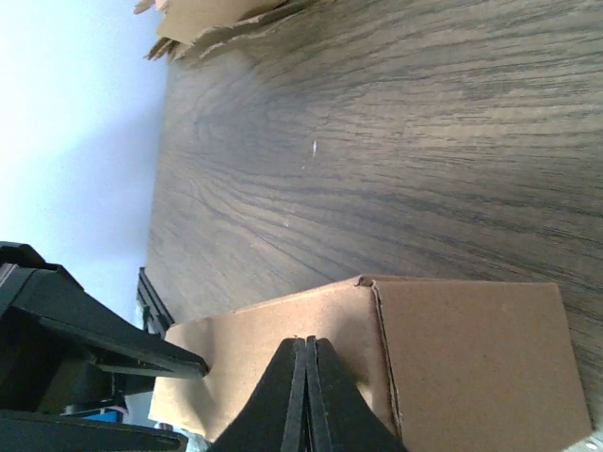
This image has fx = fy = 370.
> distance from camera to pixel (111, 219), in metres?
0.717
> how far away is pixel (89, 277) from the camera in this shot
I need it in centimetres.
71.8
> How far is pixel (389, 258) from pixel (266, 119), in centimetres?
19.0
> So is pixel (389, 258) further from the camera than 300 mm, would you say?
no
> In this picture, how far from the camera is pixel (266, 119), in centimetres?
33.1
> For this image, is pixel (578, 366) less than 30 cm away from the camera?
yes
